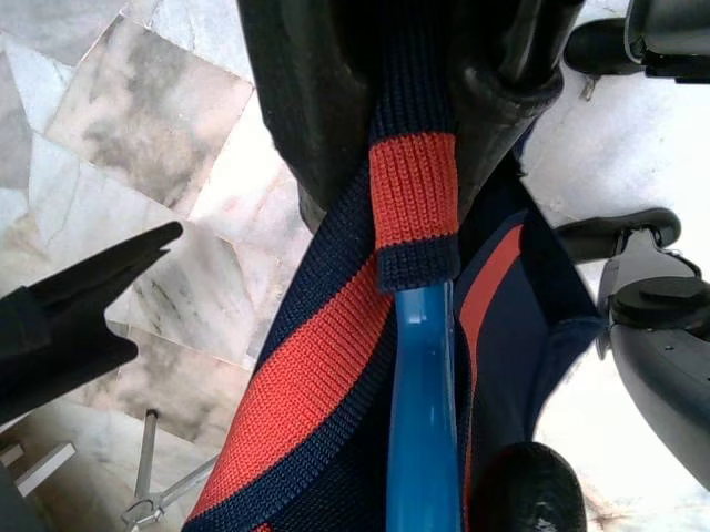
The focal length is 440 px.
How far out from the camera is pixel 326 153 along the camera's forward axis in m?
0.067

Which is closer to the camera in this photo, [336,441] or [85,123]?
[336,441]

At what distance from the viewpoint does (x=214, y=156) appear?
0.811 metres

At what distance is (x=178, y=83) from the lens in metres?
0.781

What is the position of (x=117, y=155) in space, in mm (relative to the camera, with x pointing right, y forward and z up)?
(-467, 868, 236)

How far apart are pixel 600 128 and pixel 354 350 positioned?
2.248ft

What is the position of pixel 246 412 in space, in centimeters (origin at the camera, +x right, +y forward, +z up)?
(-1.9, 7.9, -2.5)

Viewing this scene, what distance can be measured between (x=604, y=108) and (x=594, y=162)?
0.074 meters

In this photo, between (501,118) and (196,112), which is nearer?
(501,118)

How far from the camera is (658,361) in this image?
0.300 metres

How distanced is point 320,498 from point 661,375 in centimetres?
30.4

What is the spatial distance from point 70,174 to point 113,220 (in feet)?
0.423

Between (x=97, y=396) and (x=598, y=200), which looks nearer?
(x=598, y=200)

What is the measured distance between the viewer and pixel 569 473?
96 millimetres

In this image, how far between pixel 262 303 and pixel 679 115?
745 millimetres

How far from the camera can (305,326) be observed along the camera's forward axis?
7.3 cm

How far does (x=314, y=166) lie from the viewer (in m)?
0.071

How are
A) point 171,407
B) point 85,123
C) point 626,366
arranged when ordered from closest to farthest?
point 626,366, point 85,123, point 171,407

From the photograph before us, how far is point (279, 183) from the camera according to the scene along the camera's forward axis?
2.613ft

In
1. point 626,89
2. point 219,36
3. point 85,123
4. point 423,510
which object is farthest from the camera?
point 85,123

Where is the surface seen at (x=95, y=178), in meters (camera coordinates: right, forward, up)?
(-0.529, 0.903, 0.198)

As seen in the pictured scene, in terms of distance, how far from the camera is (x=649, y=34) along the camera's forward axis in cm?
30.9

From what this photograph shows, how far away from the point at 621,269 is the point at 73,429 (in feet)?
4.492
